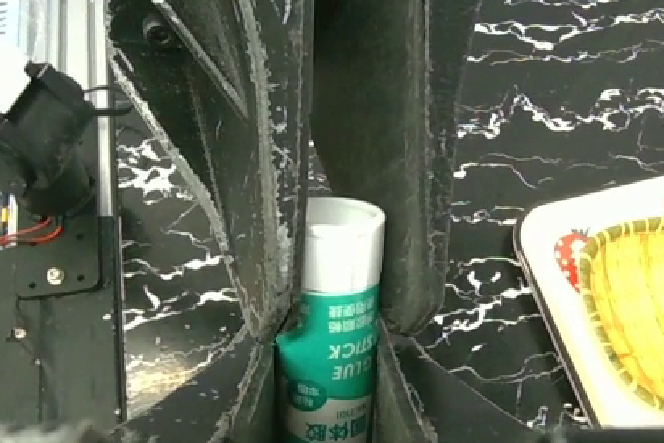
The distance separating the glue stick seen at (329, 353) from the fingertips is 3.8 centimeters.
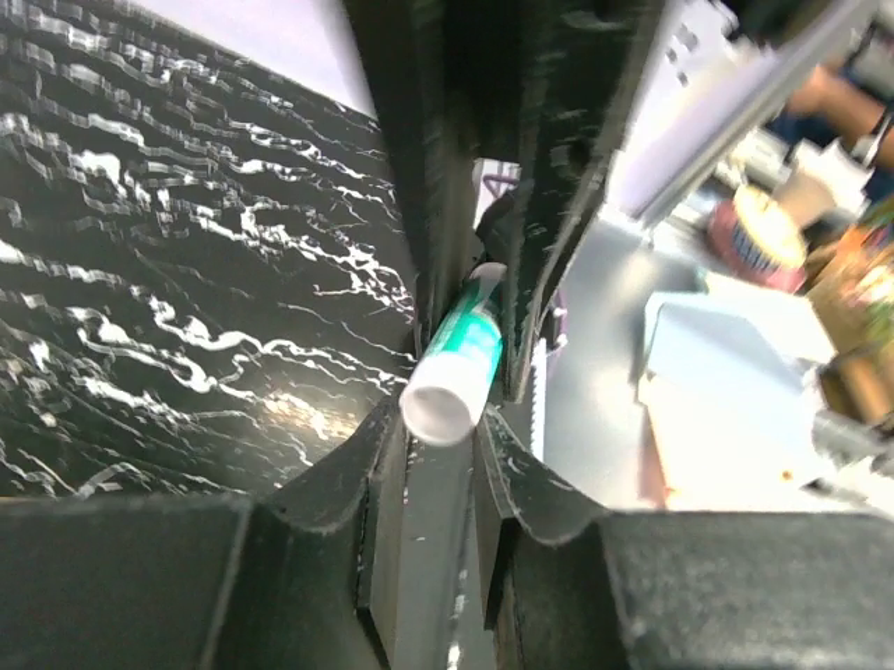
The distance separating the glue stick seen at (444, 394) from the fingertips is 2.7 centimeters.
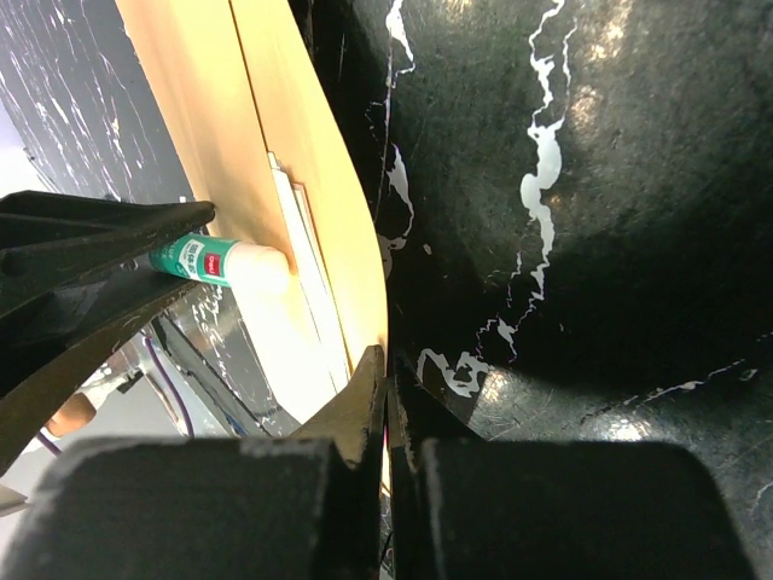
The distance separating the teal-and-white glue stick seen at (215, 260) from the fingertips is 8.2 centimeters.
